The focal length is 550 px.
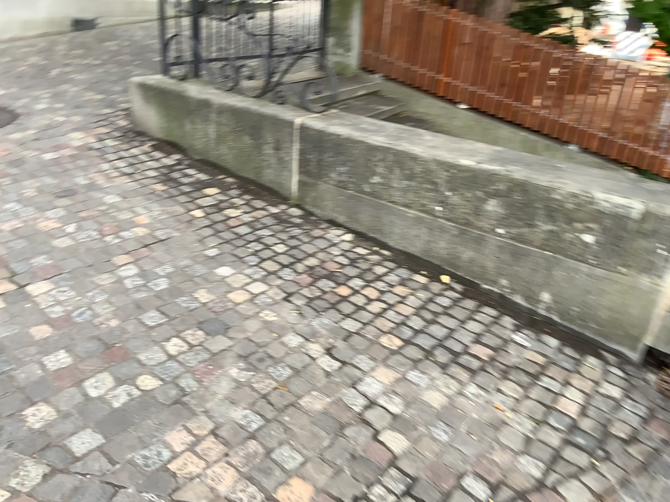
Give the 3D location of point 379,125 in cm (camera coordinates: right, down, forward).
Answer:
(30, -74, 328)

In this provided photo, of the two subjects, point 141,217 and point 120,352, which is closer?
point 120,352

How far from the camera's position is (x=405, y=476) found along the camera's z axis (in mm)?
1768

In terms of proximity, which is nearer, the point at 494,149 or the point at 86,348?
the point at 86,348

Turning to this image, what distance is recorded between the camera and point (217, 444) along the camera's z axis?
1794 millimetres

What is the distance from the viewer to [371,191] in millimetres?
3164

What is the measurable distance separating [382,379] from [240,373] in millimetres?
553

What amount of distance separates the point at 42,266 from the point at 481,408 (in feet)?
6.57

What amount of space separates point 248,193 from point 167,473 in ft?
7.27

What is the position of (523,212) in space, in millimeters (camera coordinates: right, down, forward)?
(941, -192, 2691)

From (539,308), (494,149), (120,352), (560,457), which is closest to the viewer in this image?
(560,457)

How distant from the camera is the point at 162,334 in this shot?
88.7 inches

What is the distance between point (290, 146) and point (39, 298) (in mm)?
1684

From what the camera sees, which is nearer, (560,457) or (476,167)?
(560,457)

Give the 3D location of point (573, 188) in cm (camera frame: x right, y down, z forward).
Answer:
(111, -29, 254)

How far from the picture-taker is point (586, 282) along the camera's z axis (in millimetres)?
2605

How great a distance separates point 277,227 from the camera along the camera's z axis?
327cm

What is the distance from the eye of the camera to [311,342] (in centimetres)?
235

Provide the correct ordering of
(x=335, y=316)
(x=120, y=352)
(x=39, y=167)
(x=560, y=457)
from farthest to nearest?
1. (x=39, y=167)
2. (x=335, y=316)
3. (x=120, y=352)
4. (x=560, y=457)

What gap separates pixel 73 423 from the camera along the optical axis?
179 centimetres

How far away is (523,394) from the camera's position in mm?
2240

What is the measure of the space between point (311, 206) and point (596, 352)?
178 centimetres

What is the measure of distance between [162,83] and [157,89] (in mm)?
55
